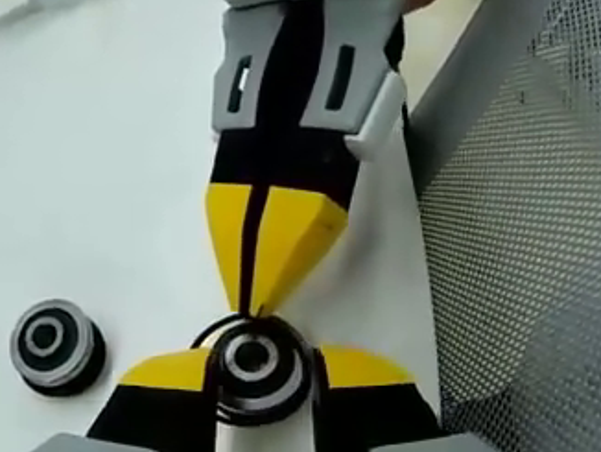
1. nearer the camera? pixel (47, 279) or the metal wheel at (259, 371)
The metal wheel at (259, 371).
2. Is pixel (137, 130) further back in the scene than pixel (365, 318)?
Yes.
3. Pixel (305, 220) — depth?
125 mm.
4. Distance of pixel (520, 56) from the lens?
187 mm.
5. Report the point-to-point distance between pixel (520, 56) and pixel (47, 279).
294 mm.
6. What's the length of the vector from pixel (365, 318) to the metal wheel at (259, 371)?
59 mm.
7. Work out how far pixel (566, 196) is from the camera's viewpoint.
150 mm.
